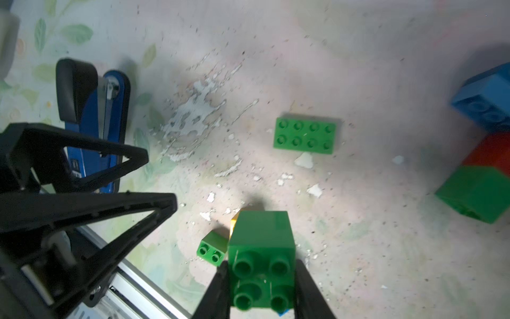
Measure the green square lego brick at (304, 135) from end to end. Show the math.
Real size: about 6.4 cm
Edge pixels: (274, 132), (334, 138)
Apparent size = sqrt((334 - 274)^2 + (138 - 132)^2) = 60 px
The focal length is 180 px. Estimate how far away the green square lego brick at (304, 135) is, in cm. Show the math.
Distance = focal length * real size / apparent size = 180 * 6.4 / 60 = 19.2 cm
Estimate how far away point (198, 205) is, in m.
0.239
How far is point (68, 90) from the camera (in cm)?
19.4
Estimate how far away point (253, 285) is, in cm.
7.9
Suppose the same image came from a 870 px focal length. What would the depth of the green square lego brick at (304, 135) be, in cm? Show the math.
Distance = focal length * real size / apparent size = 870 * 6.4 / 60 = 92.8 cm
